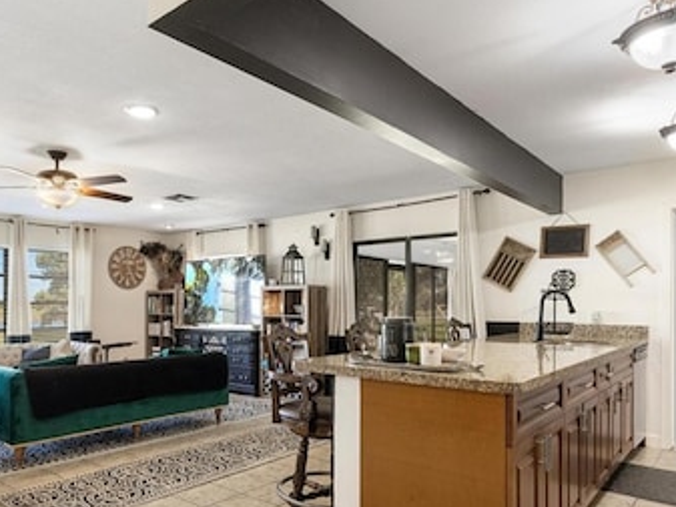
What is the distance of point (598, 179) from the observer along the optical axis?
5424mm

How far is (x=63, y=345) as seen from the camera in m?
6.48

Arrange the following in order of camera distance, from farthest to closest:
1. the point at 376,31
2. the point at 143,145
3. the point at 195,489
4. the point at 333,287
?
1. the point at 333,287
2. the point at 143,145
3. the point at 195,489
4. the point at 376,31

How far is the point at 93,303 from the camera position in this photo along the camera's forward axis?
7.64 meters

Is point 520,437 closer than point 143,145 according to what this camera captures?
Yes

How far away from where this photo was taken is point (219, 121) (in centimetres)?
365

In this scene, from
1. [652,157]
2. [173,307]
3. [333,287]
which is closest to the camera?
[652,157]

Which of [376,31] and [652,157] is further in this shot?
[652,157]

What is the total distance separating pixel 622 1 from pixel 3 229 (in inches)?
279

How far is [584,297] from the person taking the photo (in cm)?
536

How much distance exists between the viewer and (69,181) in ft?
13.9

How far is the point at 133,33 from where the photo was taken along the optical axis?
96.5 inches

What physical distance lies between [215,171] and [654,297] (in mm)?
4028

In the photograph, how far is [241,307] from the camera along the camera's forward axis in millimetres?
7634

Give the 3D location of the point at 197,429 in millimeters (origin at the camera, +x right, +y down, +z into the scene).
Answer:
(-1446, 1800, 5013)

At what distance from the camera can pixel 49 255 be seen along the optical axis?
23.9 ft

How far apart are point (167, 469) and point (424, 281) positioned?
3.91 metres

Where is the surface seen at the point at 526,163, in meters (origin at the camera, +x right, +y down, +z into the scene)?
(1.44, -0.68, 4.70)

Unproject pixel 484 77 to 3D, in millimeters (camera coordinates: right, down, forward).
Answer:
(746, -934, 3207)

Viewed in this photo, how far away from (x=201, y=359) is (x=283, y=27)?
389cm

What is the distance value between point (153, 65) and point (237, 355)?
5.23m

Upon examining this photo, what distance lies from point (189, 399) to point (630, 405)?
12.6ft

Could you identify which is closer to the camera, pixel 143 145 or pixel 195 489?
pixel 195 489
